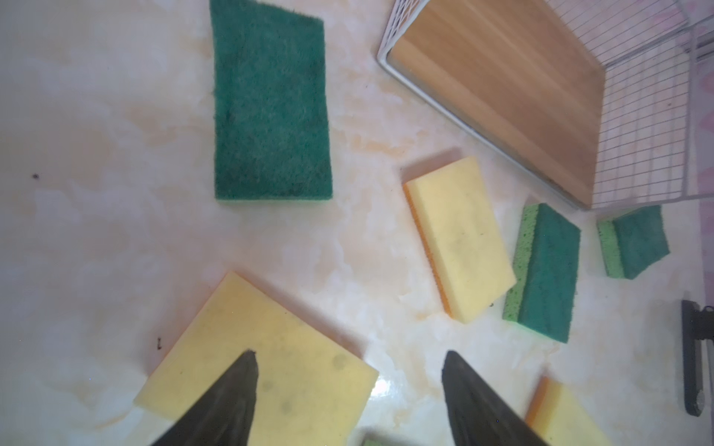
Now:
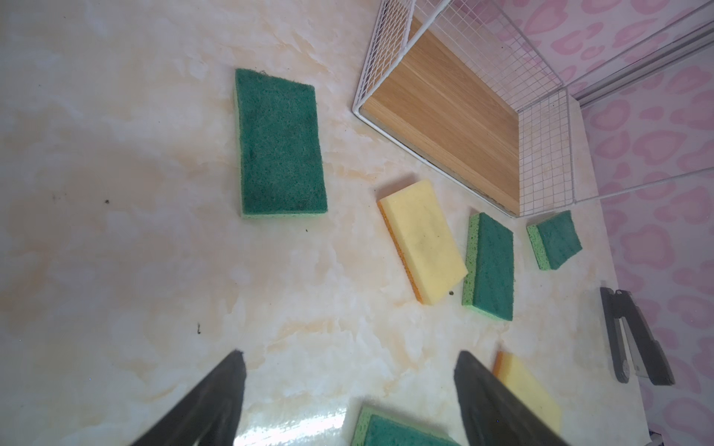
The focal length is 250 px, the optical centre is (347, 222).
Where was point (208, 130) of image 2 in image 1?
[176, 81]
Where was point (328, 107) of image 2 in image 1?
[344, 53]
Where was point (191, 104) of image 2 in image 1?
[153, 43]
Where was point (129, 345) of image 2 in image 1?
[68, 362]
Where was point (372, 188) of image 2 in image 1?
[398, 166]
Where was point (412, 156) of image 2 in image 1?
[456, 124]
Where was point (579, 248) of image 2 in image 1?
[666, 252]
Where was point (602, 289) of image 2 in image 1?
[685, 302]
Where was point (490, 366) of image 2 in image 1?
[529, 393]
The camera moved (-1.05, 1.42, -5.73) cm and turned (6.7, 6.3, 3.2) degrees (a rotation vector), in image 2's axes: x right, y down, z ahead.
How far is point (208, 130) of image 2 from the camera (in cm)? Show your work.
Same point in image 1: (176, 81)
Lens distortion: small, but non-square pixels can throw off triangulation
Depth ≈ 20.5 cm
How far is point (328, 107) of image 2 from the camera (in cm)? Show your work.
Same point in image 1: (344, 53)
Lens distortion: small, but non-square pixels can throw off triangulation
Depth ≈ 26.7 cm
